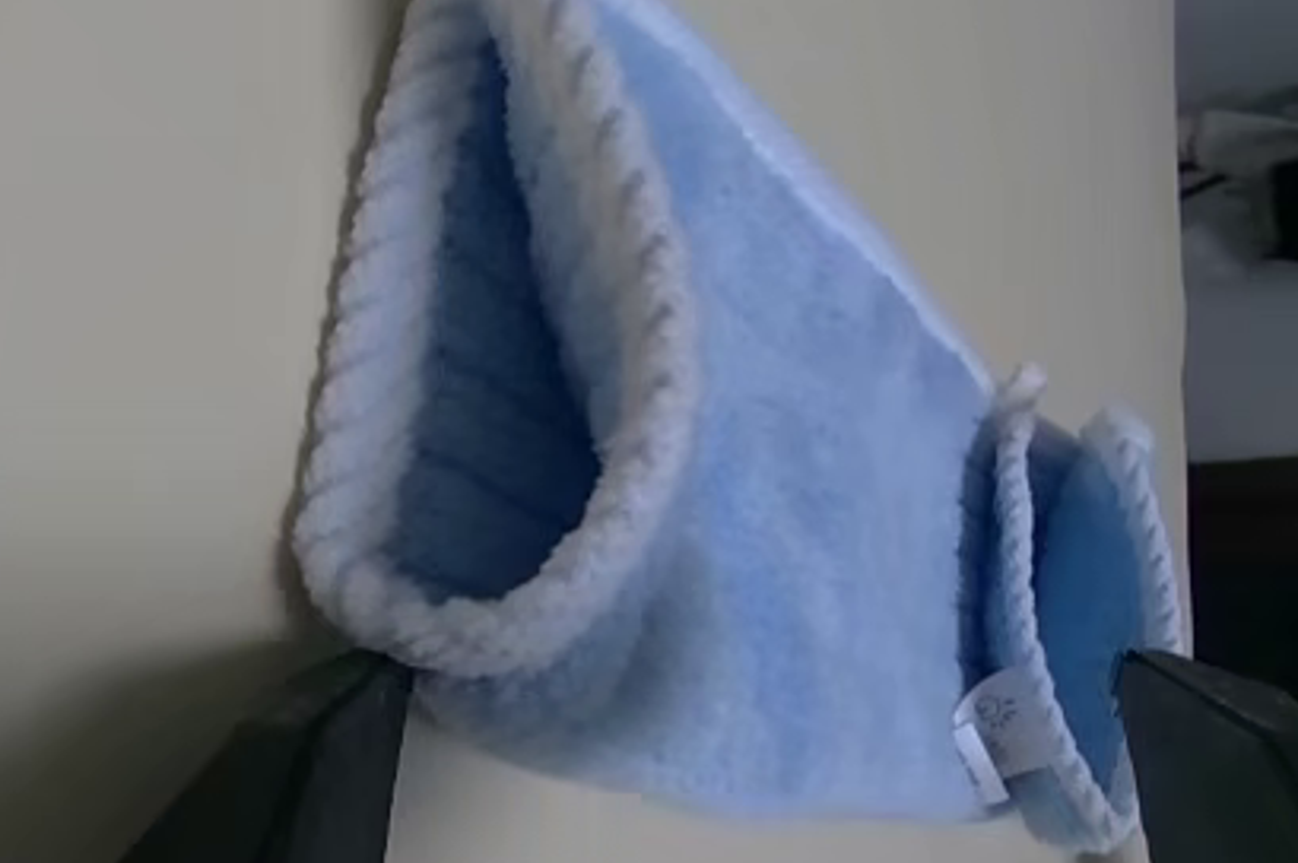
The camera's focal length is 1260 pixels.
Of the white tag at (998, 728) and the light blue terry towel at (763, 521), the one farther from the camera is the white tag.
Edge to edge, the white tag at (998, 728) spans 1.9 centimetres.
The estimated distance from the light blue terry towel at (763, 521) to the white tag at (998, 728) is 11.8 centimetres.
